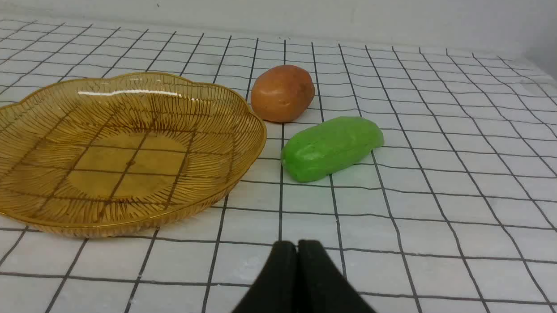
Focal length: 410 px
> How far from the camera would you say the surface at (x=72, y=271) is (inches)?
11.1 inches
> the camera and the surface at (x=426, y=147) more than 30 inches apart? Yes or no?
No
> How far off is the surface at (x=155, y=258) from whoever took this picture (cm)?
29.7 centimeters
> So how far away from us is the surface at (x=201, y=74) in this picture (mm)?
580 millimeters
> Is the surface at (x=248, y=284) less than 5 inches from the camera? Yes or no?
No
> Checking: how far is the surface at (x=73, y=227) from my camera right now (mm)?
275 millimeters
